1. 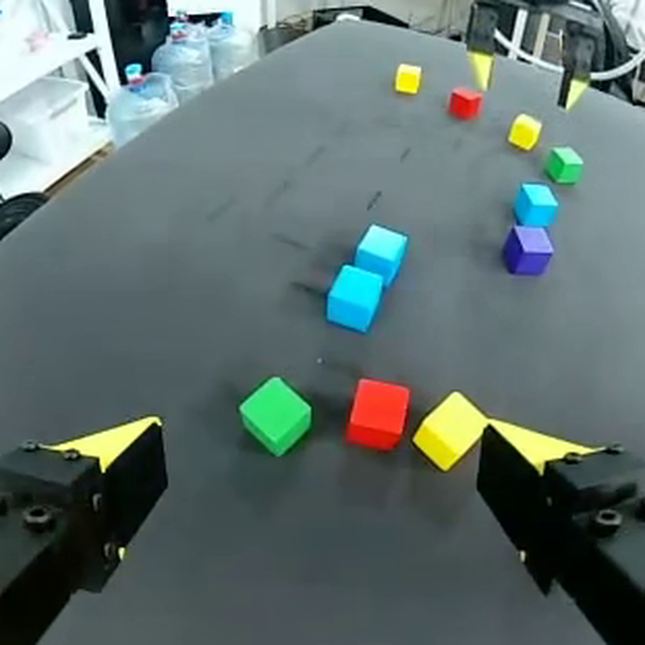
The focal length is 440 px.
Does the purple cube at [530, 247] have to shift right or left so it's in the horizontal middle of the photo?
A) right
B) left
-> B
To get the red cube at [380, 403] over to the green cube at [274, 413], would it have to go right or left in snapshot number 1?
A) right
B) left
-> B
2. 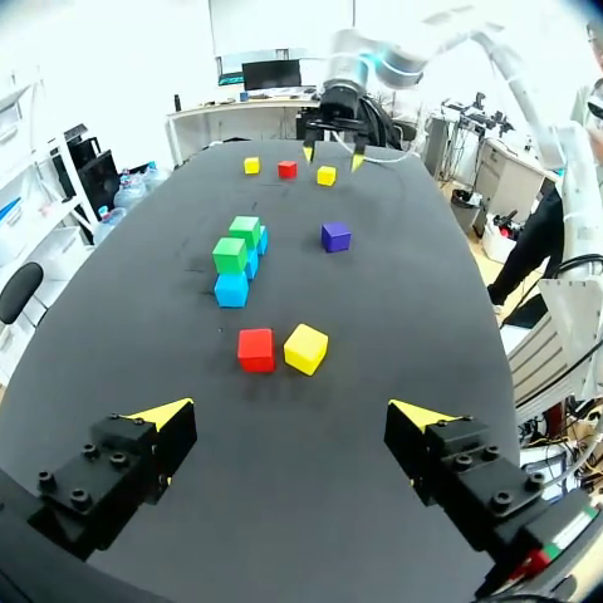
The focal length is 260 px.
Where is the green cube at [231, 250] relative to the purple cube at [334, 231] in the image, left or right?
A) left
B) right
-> A
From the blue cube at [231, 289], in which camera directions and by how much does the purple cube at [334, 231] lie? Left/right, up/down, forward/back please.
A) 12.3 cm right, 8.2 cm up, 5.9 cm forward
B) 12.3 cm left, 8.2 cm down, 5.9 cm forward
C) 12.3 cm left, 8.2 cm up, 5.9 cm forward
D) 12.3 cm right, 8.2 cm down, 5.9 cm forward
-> A
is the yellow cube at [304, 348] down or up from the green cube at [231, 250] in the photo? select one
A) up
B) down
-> B
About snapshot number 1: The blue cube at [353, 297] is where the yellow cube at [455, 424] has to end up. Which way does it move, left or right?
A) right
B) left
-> B
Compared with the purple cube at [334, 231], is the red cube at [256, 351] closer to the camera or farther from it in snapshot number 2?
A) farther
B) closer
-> B
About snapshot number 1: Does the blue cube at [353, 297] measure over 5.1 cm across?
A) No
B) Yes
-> A
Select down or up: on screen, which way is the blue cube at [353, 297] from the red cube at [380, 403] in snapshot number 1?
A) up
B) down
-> A
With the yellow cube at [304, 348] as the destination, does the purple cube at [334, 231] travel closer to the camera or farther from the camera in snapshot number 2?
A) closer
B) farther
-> A
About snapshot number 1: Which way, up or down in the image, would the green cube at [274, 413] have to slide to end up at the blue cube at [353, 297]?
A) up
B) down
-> A
